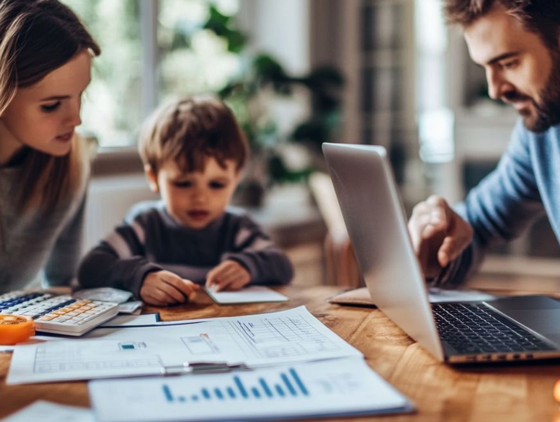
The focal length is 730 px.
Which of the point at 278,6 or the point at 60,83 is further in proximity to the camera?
the point at 278,6

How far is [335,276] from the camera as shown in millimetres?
2467

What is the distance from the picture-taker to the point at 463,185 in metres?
4.15

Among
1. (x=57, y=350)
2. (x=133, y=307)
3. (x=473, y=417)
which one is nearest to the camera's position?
(x=473, y=417)

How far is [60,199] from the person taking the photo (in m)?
1.43

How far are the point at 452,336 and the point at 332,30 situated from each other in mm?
3747

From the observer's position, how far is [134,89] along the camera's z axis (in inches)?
127

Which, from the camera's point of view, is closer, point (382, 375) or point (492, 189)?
point (382, 375)

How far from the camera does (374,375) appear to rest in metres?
0.83

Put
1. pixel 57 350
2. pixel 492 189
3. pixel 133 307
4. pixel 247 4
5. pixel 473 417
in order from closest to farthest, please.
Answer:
pixel 473 417
pixel 57 350
pixel 133 307
pixel 492 189
pixel 247 4

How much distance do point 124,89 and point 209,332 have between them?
91.9 inches

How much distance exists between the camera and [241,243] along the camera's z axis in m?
1.54

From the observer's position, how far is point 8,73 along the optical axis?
1.21 metres

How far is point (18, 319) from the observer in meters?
0.99

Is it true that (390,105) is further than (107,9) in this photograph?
Yes

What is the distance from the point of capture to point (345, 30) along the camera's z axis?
4414 mm

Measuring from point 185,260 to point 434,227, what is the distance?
1.77 feet

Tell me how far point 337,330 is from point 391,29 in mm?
3530

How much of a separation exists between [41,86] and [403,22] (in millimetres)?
3325

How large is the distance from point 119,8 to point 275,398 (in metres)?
2.68

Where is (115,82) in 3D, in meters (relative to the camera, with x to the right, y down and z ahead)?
(-0.71, -0.55, 3.11)

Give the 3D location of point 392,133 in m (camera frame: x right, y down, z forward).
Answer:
(0.68, -0.47, 4.37)

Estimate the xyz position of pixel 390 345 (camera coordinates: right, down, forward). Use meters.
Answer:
(0.15, 0.18, 0.97)
